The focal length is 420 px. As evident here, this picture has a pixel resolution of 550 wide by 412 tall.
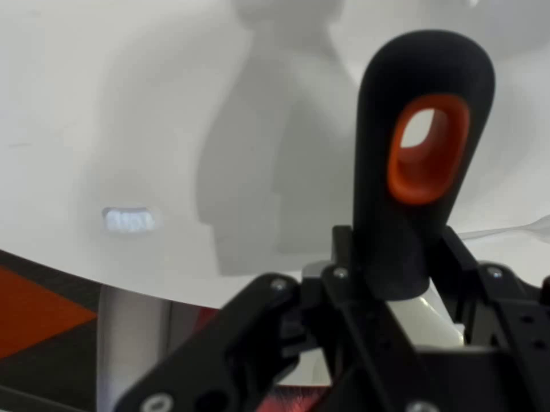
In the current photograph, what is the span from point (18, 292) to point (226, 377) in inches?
71.81

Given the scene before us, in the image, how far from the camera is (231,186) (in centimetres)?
29.2

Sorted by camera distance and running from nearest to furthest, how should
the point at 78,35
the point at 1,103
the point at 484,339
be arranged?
the point at 484,339, the point at 78,35, the point at 1,103

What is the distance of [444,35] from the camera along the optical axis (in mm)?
98

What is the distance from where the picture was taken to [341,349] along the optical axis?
0.341 feet

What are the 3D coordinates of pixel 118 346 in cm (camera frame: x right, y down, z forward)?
(-21.2, 19.2, 59.5)

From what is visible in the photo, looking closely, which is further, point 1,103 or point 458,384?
point 1,103

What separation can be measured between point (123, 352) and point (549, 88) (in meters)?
0.580

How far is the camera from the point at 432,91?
9.9 cm

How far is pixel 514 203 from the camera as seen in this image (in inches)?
12.59

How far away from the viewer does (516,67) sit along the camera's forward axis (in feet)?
0.774

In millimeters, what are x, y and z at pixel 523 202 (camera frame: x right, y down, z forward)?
(200, -3, 321)

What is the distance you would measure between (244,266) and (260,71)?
0.180 metres

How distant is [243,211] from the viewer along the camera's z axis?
311 mm

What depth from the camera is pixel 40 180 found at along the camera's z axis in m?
0.282

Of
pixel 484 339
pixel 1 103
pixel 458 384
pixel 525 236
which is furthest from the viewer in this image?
pixel 525 236

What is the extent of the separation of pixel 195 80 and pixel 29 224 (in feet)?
0.554

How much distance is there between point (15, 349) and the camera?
1.904 m

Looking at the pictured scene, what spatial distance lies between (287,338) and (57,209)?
9.38 inches

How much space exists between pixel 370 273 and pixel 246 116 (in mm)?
135

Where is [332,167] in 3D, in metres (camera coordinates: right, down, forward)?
(0.039, -0.026, 0.284)

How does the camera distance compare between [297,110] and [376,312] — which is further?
[297,110]

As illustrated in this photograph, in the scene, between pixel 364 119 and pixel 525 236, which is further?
pixel 525 236
